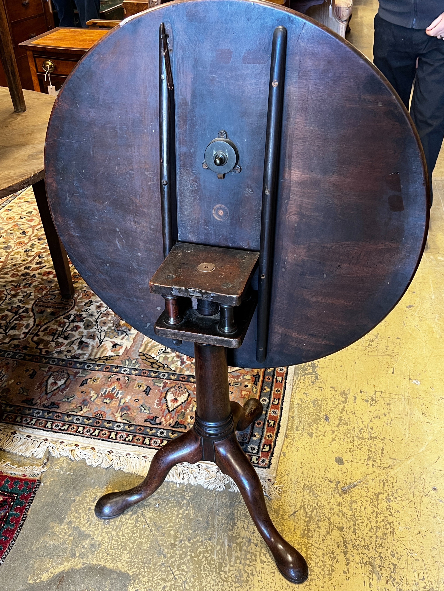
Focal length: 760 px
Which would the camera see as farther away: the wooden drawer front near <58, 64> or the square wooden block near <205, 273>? the wooden drawer front
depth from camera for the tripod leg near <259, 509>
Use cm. 197.5 cm
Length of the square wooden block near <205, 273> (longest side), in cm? 22.4 cm
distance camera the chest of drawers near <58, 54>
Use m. 3.223 m
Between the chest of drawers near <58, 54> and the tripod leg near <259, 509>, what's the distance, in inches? 85.1 in
